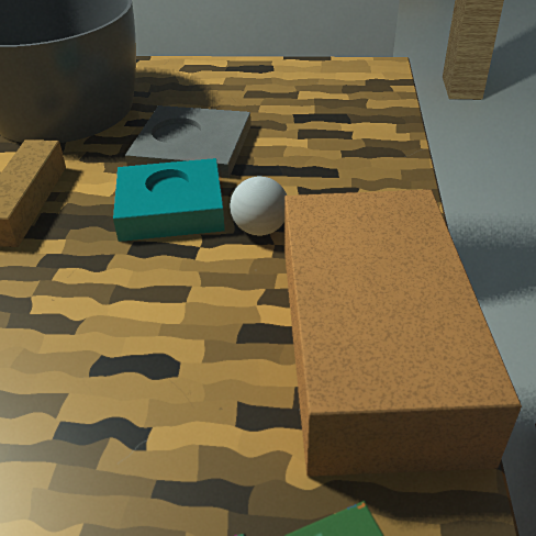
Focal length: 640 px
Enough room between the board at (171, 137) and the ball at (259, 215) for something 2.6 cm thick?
Yes

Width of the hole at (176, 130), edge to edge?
4.4 cm

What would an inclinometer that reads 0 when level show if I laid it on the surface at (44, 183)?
90°

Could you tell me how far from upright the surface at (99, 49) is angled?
3°

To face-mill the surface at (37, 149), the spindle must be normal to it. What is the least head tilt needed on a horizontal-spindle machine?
90°

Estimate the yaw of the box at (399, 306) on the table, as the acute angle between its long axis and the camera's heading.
2°

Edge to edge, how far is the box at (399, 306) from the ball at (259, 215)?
1.5 cm

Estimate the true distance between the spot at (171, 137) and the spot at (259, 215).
16.3 cm

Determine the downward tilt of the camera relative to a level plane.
42°

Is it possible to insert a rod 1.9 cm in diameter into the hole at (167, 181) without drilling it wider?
Yes

